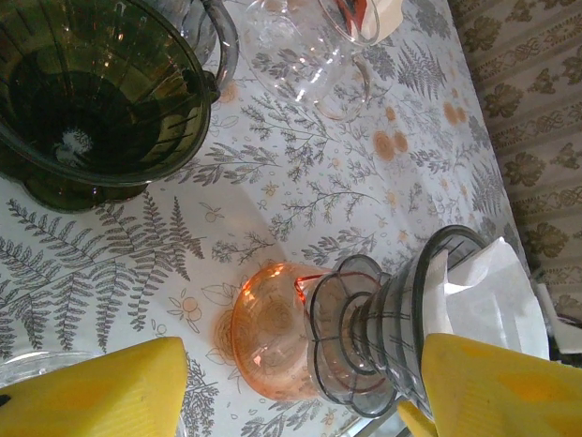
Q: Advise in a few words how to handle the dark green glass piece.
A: Grip gently and keep it level.
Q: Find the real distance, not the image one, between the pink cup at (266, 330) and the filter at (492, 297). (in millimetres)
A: 165
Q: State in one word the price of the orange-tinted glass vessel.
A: Unknown
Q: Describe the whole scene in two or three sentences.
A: Several pieces of glassware stand on a tablecloth printed with grey ferns and orange accents, including a dark green one, clear ones, and a grey ribbed dripper over an orange-tinted vessel. A white paper filter sits in the grey dripper. Two yellow gripper fingers reach in from the bottom of the view, and patterned brownish fabric or wallpaper shows at the right.
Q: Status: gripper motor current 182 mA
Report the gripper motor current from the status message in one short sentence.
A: The gripper motor current is 182 mA.
